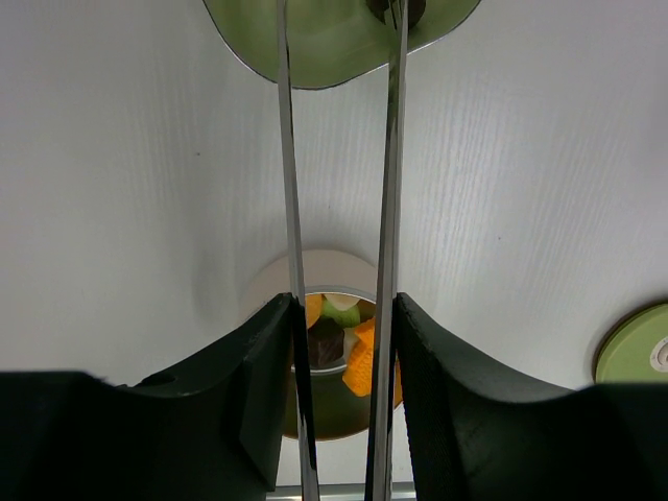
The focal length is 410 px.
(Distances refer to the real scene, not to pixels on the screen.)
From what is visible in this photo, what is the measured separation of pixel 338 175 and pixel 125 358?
0.211 m

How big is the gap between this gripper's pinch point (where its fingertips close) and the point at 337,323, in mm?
139

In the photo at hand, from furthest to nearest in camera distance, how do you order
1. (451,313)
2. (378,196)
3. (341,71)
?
(451,313) > (378,196) > (341,71)

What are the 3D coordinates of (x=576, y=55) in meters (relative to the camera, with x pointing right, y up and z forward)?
(0.143, 0.118, 0.243)

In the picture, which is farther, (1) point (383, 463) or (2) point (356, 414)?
(2) point (356, 414)

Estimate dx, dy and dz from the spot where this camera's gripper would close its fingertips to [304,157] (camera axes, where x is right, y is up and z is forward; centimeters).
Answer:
(-2.3, 7.8, 10.5)

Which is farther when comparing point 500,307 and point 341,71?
point 500,307

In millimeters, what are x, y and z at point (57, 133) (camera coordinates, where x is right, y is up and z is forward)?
(-165, 69, 237)

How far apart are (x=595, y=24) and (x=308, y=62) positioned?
17.1 cm

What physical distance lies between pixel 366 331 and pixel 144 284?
15.7 cm

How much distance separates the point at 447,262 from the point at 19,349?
0.318 meters

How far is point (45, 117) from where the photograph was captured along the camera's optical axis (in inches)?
9.16

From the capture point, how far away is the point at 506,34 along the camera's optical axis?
9.25 inches

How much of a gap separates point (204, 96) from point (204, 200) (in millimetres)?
63

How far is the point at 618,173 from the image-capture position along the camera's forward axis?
276 millimetres

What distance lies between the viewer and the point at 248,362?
8.6cm

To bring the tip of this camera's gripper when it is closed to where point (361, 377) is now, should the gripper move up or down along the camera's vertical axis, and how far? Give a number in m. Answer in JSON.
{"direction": "down", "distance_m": 0.065}

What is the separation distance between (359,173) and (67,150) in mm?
177

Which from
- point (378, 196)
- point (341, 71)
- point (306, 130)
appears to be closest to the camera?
point (341, 71)

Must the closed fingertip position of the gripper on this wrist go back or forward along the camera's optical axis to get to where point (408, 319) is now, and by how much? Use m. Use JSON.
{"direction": "back", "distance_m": 0.030}

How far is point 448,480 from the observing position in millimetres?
73

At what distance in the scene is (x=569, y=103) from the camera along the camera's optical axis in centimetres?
25.4

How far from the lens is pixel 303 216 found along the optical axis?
0.270 metres

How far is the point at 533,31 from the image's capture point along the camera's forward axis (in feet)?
0.772

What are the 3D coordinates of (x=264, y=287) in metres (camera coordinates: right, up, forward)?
(-0.050, -0.024, 0.271)

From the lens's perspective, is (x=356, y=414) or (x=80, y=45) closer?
(x=80, y=45)

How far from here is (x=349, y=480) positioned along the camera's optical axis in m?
0.384
